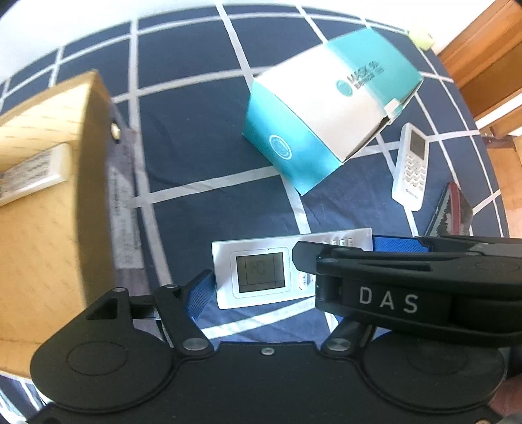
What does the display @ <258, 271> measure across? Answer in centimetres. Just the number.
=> 2.9
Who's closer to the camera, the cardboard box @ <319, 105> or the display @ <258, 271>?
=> display
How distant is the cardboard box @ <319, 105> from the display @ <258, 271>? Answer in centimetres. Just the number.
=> 13.9
